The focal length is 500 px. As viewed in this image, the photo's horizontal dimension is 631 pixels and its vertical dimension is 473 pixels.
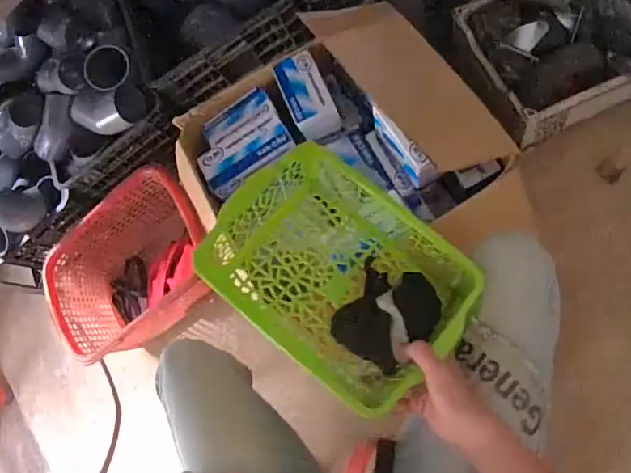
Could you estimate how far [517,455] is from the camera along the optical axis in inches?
17.26

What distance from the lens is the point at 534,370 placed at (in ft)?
1.684

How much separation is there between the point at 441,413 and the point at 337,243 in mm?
264

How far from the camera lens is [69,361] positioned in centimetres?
129.5

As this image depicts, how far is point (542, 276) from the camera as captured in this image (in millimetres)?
567

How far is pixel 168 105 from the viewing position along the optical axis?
1020mm

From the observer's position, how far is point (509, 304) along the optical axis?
53.9cm

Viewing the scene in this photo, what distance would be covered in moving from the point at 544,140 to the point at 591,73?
235 millimetres

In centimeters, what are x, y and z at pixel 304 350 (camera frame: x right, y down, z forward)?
(-1.5, 14.0, 60.9)

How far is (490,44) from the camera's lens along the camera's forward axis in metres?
0.977

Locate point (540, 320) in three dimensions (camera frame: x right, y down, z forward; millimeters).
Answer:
(267, 96, 545)

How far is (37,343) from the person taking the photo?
134.6 centimetres

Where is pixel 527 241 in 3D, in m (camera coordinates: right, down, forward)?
(0.257, 0.002, 0.573)

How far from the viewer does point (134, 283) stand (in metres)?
1.275
